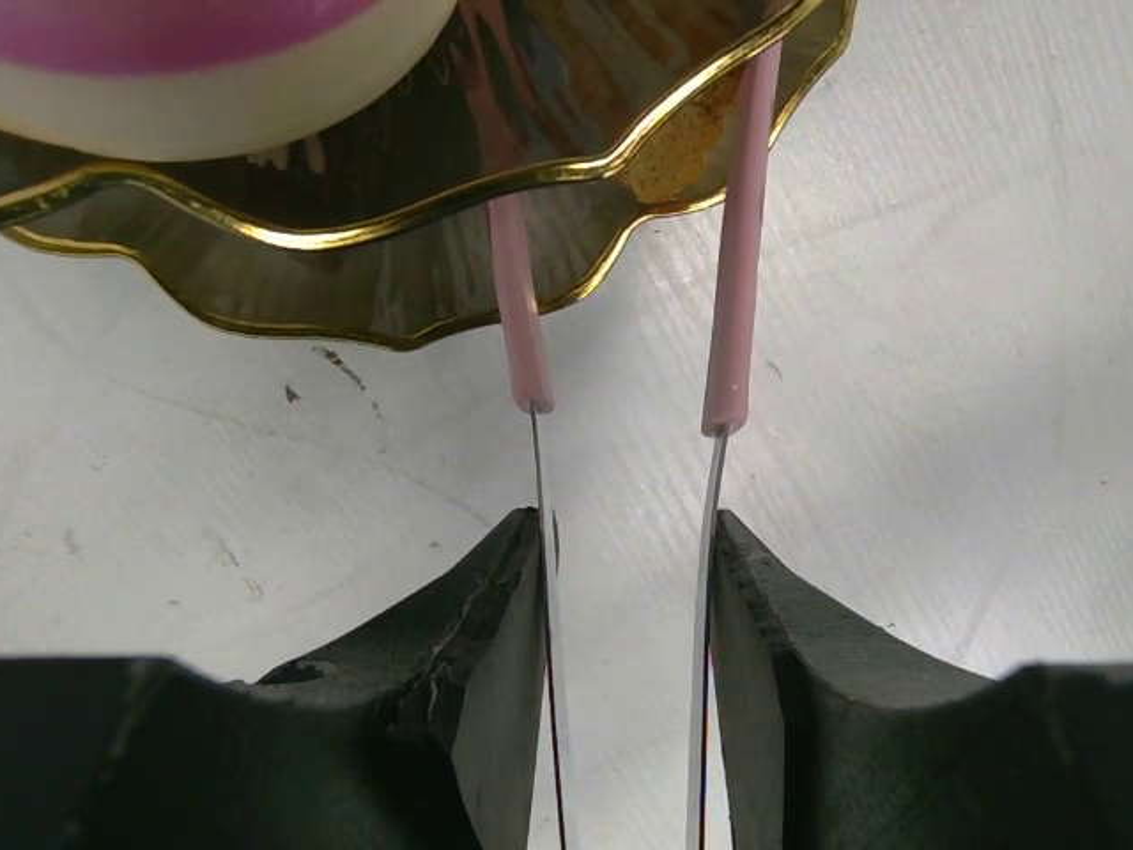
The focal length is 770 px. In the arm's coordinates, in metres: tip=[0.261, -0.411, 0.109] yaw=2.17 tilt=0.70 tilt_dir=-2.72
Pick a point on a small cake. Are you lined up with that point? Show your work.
Small cake: pixel (160, 80)
Going straight down, the gripper lands at: (592, 444)
Error right in the picture ≈ -0.048 m
Error up in the picture ≈ 0.062 m
Picture right, in the arm's axes = (cos(yaw), sin(yaw)) = (cos(2.17), sin(2.17)) = (-0.564, 0.826)
Picture up, in the arm's axes = (-sin(yaw), cos(yaw)) = (-0.826, -0.564)
Move = error right × picture right + error up × picture up = -0.048 × (-0.564, 0.826) + 0.062 × (-0.826, -0.564) = (-0.024, -0.075) m
Target = tip + move = (0.261, -0.411) + (-0.024, -0.075) = (0.237, -0.486) m
Distance to move = √((-0.024)² + (-0.075)²) = 0.079 m
Lined up (within 0.02 m)? 0.079 ≥ 0.02, so no
